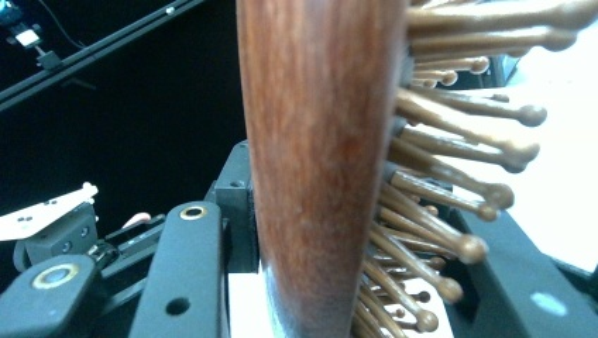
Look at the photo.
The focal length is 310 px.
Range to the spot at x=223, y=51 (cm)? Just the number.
115.3
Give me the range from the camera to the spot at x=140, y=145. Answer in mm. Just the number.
1127
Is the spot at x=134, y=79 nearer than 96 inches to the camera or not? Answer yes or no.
yes
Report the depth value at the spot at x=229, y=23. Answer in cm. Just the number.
113.1
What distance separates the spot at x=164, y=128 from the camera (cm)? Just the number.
114.8
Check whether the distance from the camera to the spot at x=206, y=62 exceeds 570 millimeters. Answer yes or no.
yes
